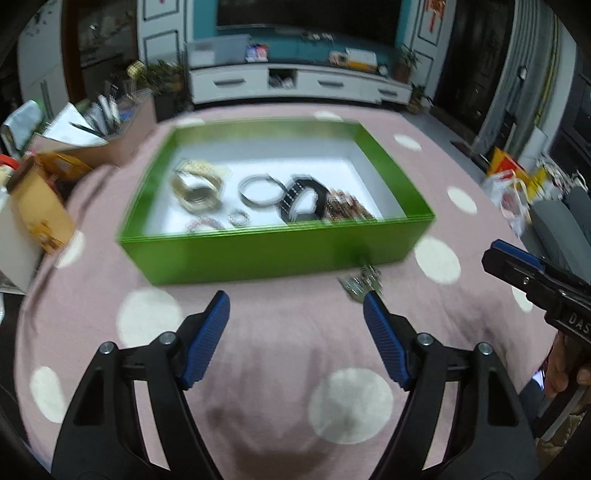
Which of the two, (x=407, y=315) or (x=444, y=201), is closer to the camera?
(x=407, y=315)

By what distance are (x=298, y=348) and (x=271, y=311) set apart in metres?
0.041

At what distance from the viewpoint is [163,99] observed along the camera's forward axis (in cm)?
120.6

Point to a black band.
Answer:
(303, 199)

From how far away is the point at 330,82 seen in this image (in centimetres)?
159.0

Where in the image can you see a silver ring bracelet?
[258,190]

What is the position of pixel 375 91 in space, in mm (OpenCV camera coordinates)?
(744, -1325, 1716)

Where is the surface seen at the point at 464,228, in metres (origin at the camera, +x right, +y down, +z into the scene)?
(0.270, -0.009, 0.288)

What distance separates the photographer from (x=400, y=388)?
149mm

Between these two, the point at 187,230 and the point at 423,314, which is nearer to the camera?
the point at 423,314

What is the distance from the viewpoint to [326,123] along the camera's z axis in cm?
30.2

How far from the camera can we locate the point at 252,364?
160 mm

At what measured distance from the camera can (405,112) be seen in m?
2.079

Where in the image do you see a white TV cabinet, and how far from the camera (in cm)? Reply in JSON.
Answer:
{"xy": [296, 82], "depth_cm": 155.2}

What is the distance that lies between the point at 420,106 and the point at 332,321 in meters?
2.816

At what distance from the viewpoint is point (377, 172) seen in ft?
0.916

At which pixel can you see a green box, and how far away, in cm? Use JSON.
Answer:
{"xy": [273, 255], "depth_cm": 18.1}

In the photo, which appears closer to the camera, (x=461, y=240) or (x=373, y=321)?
(x=373, y=321)

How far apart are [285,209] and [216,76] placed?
5.638 ft

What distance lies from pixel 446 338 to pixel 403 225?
5.19 inches

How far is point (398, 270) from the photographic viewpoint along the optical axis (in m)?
0.231
